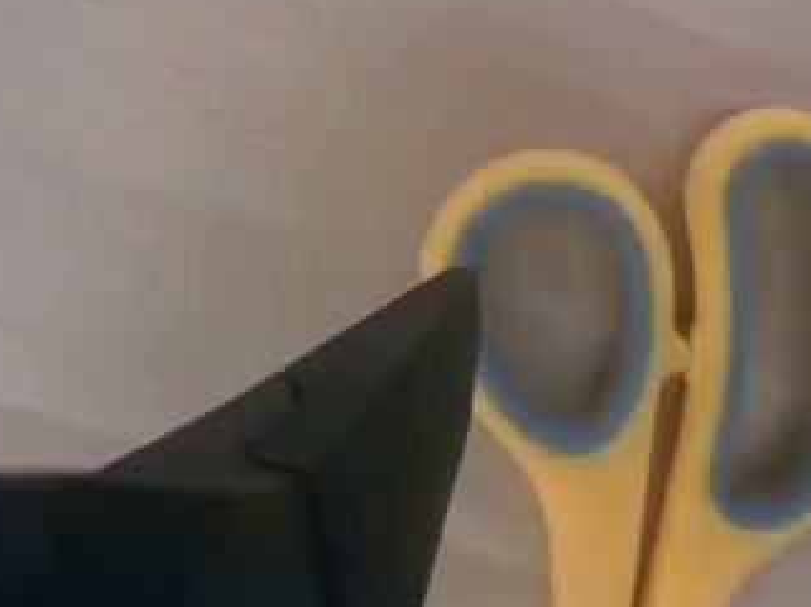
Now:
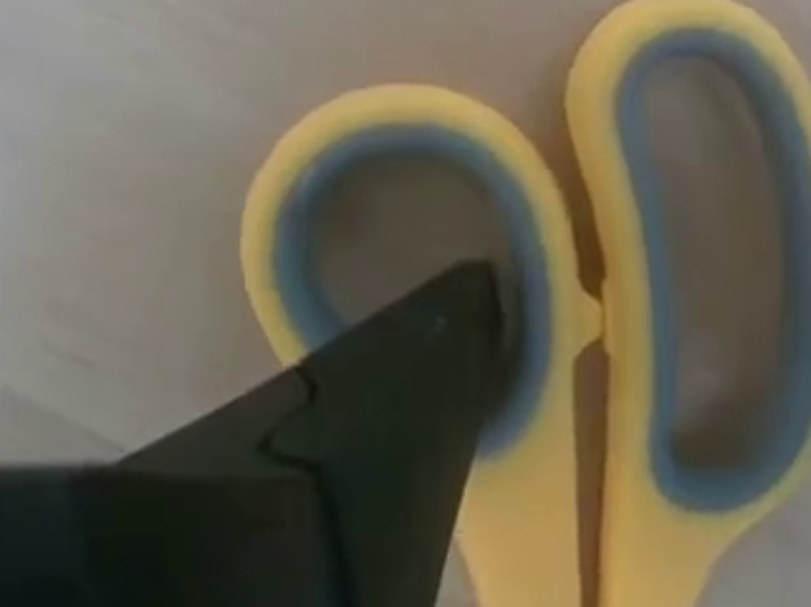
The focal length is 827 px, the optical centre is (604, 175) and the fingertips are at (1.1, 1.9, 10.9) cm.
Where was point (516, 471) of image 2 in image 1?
[592, 489]
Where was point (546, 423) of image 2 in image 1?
[626, 446]
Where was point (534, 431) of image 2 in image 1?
[613, 453]
